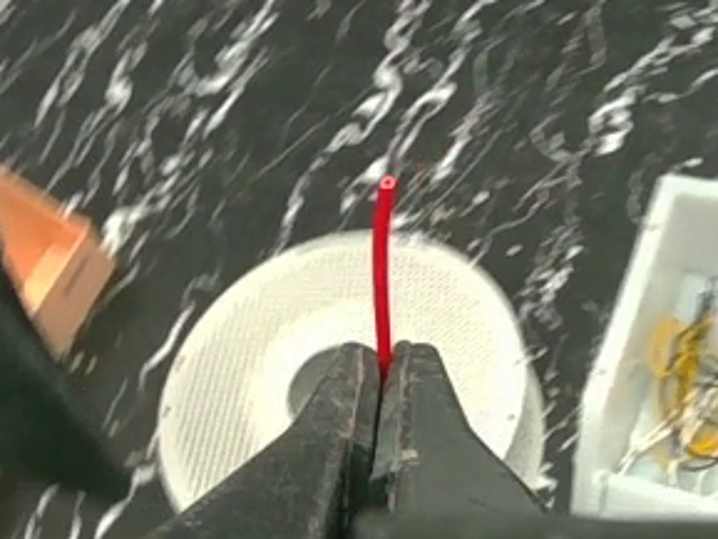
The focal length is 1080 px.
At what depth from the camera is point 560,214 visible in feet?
2.194

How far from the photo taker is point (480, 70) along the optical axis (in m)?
0.757

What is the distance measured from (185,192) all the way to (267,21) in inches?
6.66

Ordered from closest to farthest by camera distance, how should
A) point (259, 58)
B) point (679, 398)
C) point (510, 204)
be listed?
point (679, 398) → point (510, 204) → point (259, 58)

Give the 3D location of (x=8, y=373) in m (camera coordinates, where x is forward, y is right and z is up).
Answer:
(0.323, -0.101, -0.030)

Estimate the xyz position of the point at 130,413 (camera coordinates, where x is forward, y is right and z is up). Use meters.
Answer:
(0.682, -0.140, -0.089)

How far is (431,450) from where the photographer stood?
0.329 ft

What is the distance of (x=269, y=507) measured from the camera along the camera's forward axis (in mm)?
88

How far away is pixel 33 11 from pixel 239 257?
370 mm

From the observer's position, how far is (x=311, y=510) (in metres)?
0.086

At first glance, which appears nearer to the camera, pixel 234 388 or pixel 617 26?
pixel 234 388

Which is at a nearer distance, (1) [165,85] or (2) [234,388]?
(2) [234,388]

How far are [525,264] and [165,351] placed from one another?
0.236 metres

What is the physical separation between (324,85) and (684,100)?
0.261m

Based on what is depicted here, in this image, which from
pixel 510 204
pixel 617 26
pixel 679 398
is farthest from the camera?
pixel 617 26

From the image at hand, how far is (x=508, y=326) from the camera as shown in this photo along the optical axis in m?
0.558

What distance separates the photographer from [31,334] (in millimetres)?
324

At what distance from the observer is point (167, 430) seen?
586 mm

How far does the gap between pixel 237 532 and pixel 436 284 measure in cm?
50.6

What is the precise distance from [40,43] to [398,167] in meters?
0.369

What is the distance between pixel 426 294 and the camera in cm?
58.4

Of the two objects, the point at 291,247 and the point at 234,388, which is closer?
the point at 234,388

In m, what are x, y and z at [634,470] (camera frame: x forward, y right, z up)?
(0.558, 0.145, -0.105)
